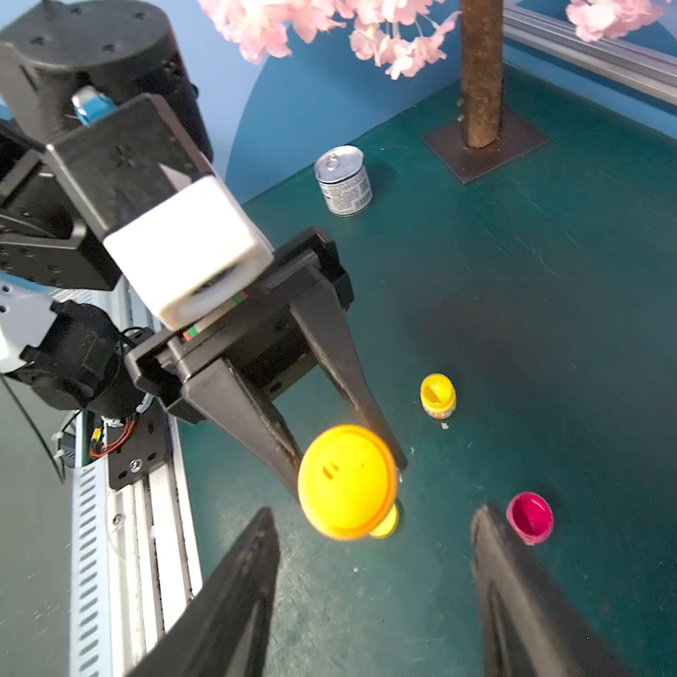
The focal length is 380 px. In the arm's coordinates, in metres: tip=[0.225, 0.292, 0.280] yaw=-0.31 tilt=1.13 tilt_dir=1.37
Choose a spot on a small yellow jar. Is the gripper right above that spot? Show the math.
Small yellow jar: at (438, 396)
Going straight down, the gripper lands at: (444, 601)
Gap right in the image ≈ 0.013 m
Gap up in the image ≈ 0.149 m
Image right, in the arm's axes = (cos(yaw), sin(yaw)) = (cos(-0.31), sin(-0.31)) = (0.952, -0.305)
Image up, in the arm's axes = (-sin(yaw), cos(yaw)) = (0.305, 0.952)
Move = gap right × image right + gap up × image up = 0.013 × (0.952, -0.305) + 0.149 × (0.305, 0.952) = (0.058, 0.138) m
Goal = tip + move = (0.225, 0.292) + (0.058, 0.138) = (0.283, 0.430) m
Distance to move = √(0.058² + 0.138²) = 0.150 m
Lined up (within 0.02 m)? 0.150 ≥ 0.02, so no
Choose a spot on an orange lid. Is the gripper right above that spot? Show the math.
Orange lid: at (347, 480)
Going straight down, the gripper lands at: (444, 601)
Gap right in the image ≈ -0.013 m
Gap up in the image ≈ 0.018 m
Image right, in the arm's axes = (cos(yaw), sin(yaw)) = (cos(-0.31), sin(-0.31)) = (0.952, -0.305)
Image up, in the arm's axes = (-sin(yaw), cos(yaw)) = (0.305, 0.952)
Move = gap right × image right + gap up × image up = -0.013 × (0.952, -0.305) + 0.018 × (0.305, 0.952) = (-0.007, 0.021) m
Goal = tip + move = (0.225, 0.292) + (-0.007, 0.021) = (0.218, 0.313) m
Distance to move = √((-0.007)² + 0.021²) = 0.022 m
Lined up (within 0.02 m)? 0.022 ≥ 0.02, so no
